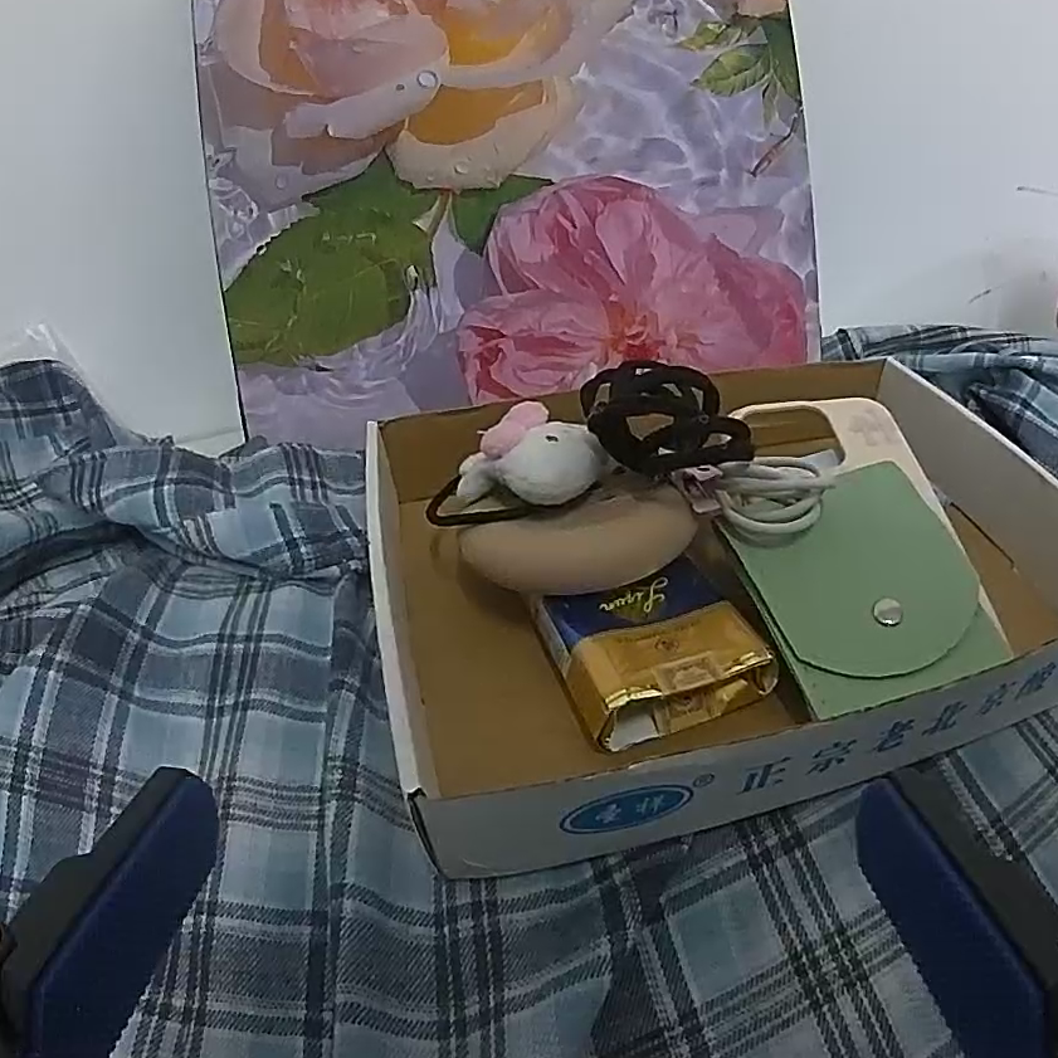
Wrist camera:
Quick check: width of the gold packet at (653,658), in mm?
57 mm
Which has the lower depth value, the green pouch at (869,606) or the cardboard box at (507,789)?
the cardboard box
